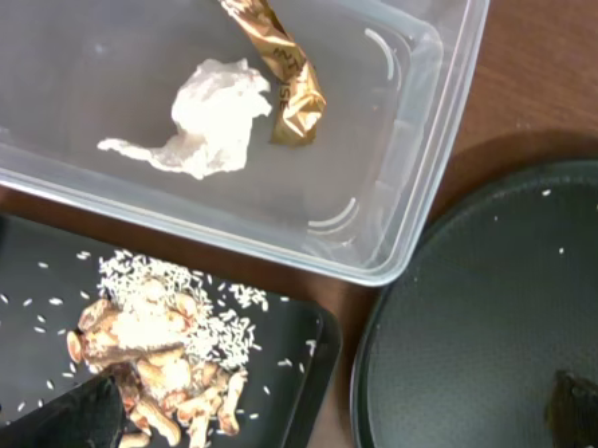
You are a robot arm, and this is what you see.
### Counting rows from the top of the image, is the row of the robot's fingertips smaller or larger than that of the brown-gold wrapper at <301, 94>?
Larger

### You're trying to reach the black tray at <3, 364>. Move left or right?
Left

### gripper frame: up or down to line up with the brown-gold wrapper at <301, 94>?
Up

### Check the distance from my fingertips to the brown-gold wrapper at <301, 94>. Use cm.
About 23.1 cm

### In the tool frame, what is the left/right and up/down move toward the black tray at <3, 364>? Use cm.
Left 23.9 cm and down 14.1 cm

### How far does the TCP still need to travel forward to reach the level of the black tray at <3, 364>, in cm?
About 16.6 cm

